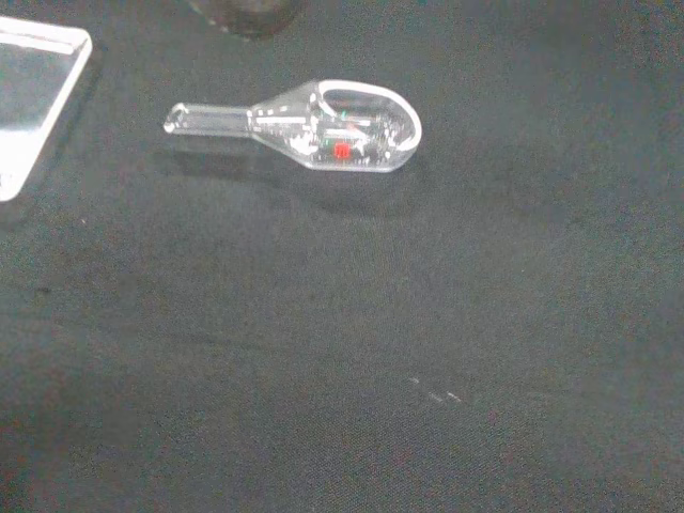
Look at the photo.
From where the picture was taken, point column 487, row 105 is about 32.0 centimetres away.
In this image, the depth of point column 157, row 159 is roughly 28.2 centimetres.
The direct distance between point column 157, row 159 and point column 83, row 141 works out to 3.3 centimetres.
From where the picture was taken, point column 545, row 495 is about 22.1 centimetres away.
